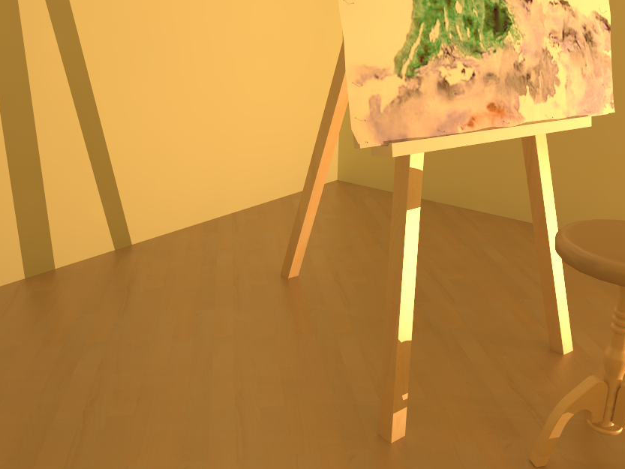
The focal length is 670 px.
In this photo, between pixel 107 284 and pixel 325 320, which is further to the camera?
pixel 107 284

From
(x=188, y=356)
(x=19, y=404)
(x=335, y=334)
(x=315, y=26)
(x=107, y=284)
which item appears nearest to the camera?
(x=19, y=404)

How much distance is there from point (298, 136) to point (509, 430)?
2.28 metres

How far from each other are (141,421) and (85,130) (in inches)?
51.9

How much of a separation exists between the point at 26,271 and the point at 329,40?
79.8 inches

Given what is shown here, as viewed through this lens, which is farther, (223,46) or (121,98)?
(223,46)

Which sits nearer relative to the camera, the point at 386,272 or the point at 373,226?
the point at 386,272

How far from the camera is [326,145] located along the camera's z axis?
2264 millimetres

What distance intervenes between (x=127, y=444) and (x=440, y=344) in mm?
1000

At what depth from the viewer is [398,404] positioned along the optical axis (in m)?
1.65

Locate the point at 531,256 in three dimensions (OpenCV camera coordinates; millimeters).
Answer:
(960, 95, 2890)

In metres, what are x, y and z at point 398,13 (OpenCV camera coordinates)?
(0.19, -0.49, 1.46)

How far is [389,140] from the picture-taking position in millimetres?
1462

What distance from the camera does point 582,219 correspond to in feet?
10.4

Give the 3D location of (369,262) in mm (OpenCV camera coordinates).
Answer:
(239, 116, 2780)

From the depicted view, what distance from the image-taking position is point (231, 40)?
309cm

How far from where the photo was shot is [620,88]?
115 inches

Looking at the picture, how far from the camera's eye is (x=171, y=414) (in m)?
1.75

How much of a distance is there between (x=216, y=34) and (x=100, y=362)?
1.65 meters

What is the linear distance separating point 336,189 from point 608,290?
5.55 ft

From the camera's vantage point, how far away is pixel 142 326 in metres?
2.21

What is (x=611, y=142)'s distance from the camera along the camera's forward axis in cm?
300

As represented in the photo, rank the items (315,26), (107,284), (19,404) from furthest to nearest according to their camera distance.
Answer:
1. (315,26)
2. (107,284)
3. (19,404)
